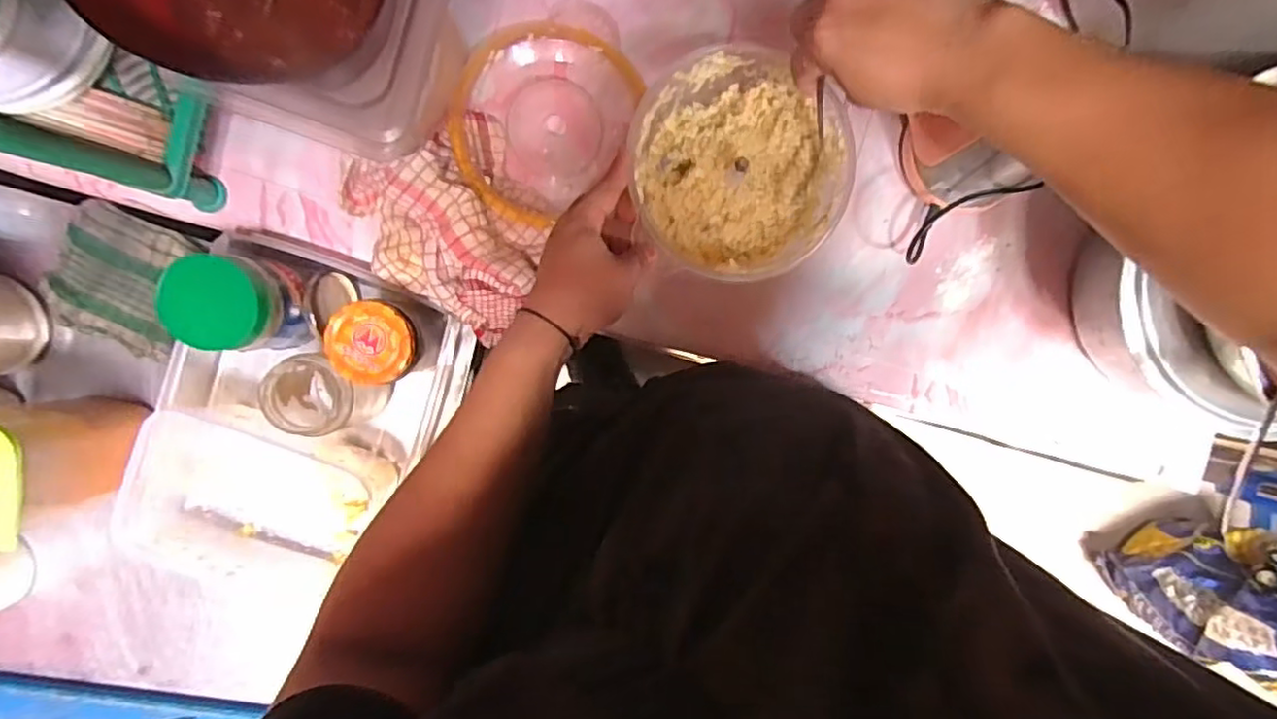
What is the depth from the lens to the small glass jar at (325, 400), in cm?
55.8
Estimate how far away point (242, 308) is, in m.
0.50
